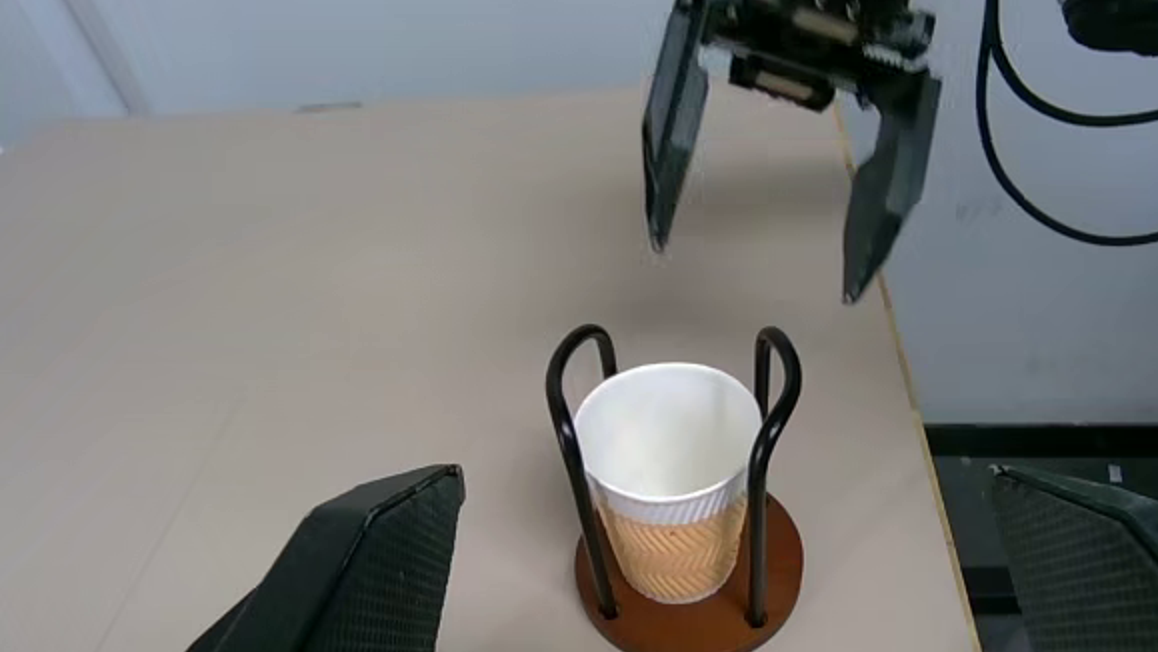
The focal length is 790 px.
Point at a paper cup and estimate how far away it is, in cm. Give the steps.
Location: (669, 433)
Edges: (654, 365), (709, 595)
Apparent size = √((709 − 654)² + (595 − 365)²) = 236 px
True size ≈ 10.0 cm
Depth = focal length × true size / apparent size = 790 × 10.0 / 236 = 33.5 cm
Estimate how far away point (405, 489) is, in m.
0.086
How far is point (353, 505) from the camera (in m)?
0.079
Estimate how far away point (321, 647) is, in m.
0.064
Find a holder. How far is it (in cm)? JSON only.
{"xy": [713, 629], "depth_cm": 33.4}
